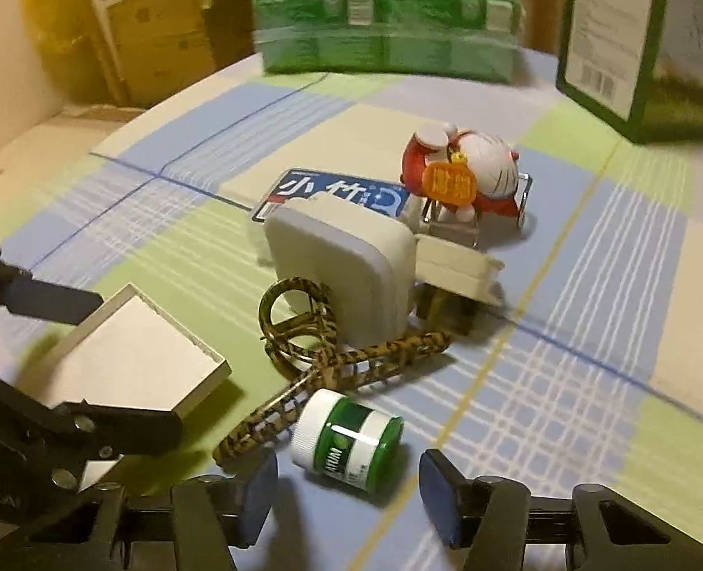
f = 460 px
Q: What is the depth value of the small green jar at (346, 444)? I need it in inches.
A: 5.9 in
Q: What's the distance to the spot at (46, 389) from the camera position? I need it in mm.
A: 192 mm
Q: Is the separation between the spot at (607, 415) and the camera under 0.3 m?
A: yes
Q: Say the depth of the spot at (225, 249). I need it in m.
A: 0.270 m
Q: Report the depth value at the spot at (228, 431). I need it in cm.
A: 18.5 cm
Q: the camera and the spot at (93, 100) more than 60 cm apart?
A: yes
